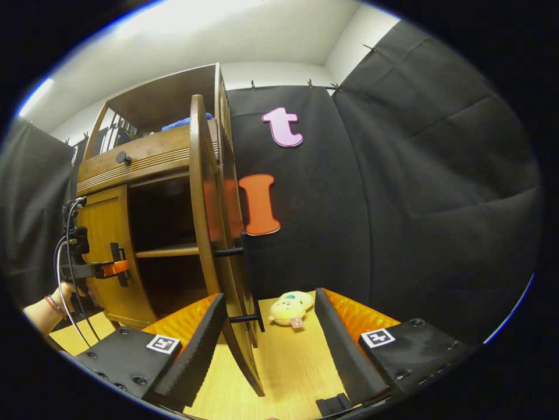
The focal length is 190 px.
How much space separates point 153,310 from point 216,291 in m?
0.468

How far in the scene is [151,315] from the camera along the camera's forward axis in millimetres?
374

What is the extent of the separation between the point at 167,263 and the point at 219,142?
72.8cm

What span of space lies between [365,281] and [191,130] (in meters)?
1.070

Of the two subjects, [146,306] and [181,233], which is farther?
[181,233]

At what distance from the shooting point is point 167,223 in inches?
30.48

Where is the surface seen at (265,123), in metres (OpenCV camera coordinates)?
(-0.069, -0.559, 0.956)

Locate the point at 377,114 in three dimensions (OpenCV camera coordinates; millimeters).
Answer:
(553, -596, 796)

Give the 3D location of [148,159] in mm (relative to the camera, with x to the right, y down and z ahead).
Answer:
(-368, -168, 418)

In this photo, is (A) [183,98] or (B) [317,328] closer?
(B) [317,328]

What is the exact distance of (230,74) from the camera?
1.014m

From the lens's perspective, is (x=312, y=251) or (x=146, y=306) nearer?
(x=146, y=306)

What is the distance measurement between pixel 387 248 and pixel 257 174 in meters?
0.797

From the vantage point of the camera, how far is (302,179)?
3.120 ft

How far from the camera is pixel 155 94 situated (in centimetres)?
55.9

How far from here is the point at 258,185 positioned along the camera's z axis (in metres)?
0.915

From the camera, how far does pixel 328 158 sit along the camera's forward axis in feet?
3.201

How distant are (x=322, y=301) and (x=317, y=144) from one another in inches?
39.70

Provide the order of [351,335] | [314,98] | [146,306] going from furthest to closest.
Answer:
[314,98]
[146,306]
[351,335]

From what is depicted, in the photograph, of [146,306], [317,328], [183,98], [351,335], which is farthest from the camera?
[183,98]

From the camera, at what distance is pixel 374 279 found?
864 mm

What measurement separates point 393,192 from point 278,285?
2.616 feet

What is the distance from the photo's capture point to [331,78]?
1.102m
